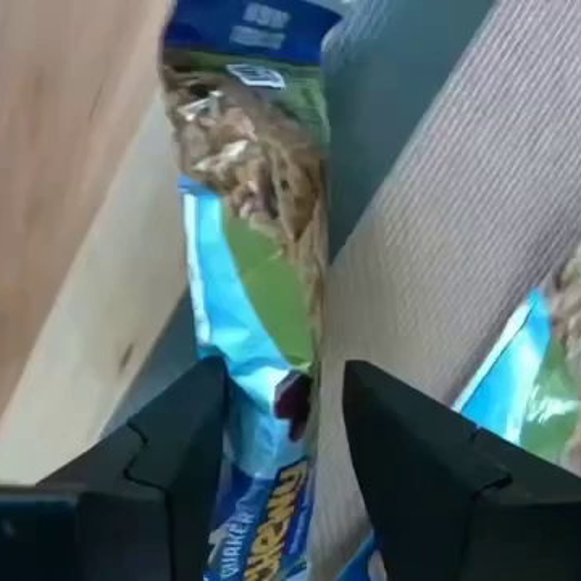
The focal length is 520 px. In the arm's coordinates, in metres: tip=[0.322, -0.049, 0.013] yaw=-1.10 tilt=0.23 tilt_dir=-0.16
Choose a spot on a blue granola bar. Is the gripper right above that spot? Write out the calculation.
Blue granola bar: pixel (250, 291)
Going straight down, the gripper lands at: (294, 386)
Offset right in the picture: about -0.011 m
Offset up in the picture: about 0.022 m
Picture right, in the arm's axes = (cos(yaw), sin(yaw)) = (cos(-1.10), sin(-1.10)) = (0.454, -0.891)
Picture up, in the arm's axes = (-sin(yaw), cos(yaw)) = (0.891, 0.454)
Move = offset right * picture right + offset up * picture up = -0.011 * (0.454, -0.891) + 0.022 * (0.891, 0.454) = (0.015, 0.020) m
New position = tip + move = (0.322, -0.049) + (0.015, 0.020) = (0.337, -0.029) m
Length of the move = sqrt(0.015^2 + 0.020^2) = 0.025 m
Lined up (within 0.02 m)? 0.025 >= 0.02, so no
